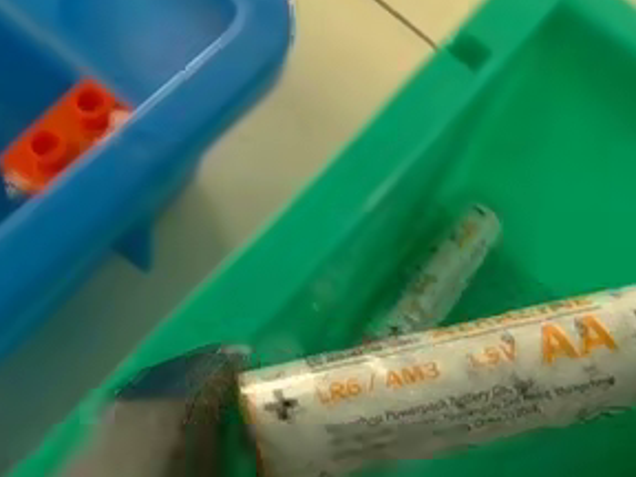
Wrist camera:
**If I'm looking through this camera, how far away is the point at (520,272), in metres?**
~0.221 m

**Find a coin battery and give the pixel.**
I can't tell, because I don't see any coin battery.

**Tell me how far into the scene the AA battery near (460,380) sits, measured from the camera. In metres, please.**
~0.094 m

